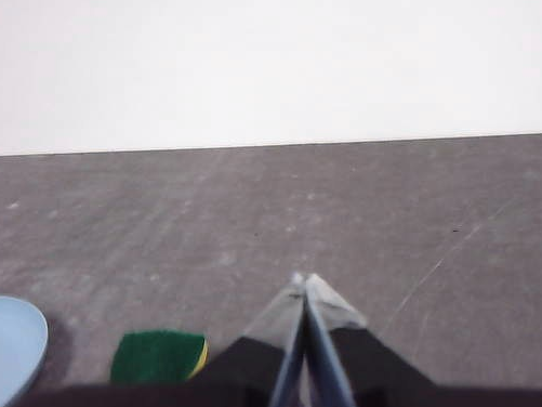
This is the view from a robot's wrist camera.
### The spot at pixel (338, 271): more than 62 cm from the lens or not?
no

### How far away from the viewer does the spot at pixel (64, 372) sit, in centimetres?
The camera is 41.3 cm from the spot at pixel (64, 372).

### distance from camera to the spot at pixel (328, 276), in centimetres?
The depth is 47.8 cm.

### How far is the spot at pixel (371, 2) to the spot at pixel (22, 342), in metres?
I'd say 0.596 m.

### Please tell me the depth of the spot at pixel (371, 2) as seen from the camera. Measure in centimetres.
68.9 cm from the camera.

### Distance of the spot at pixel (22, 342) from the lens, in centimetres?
Estimated at 43.7 cm.

